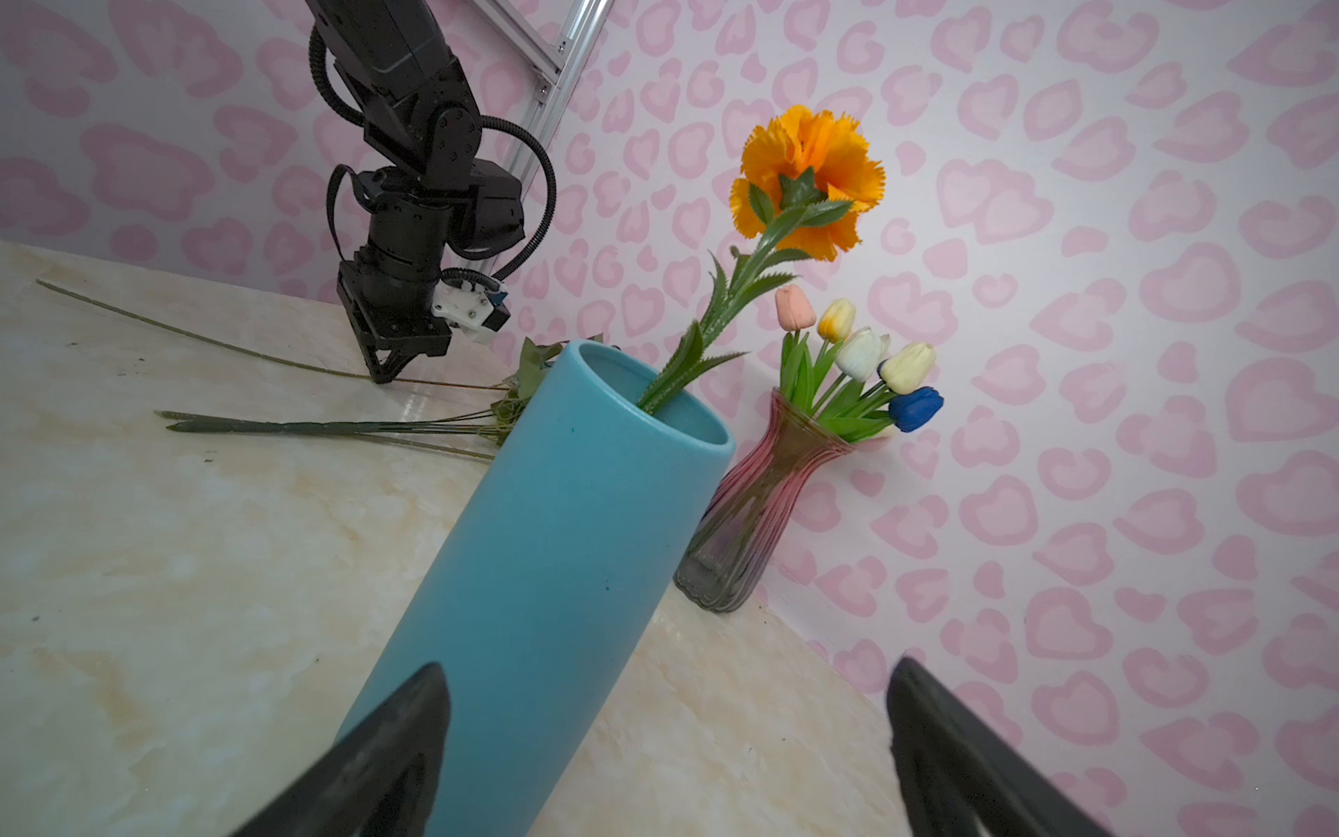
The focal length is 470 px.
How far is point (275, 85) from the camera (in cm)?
49.5
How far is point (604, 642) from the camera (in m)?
0.165
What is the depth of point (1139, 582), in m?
0.461
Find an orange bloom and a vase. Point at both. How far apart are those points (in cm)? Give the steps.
Orange bloom: at (802, 141), depth ≈ 24.0 cm
Vase: at (546, 579), depth ≈ 15.2 cm
Gap across the image ≈ 21.3 cm
Depth gap = 24.0 - 15.2 = 8.8 cm
Straight-line distance = √(gap across the image² + depth gap²) = √(21.3² + 8.8²) = 23.0 cm
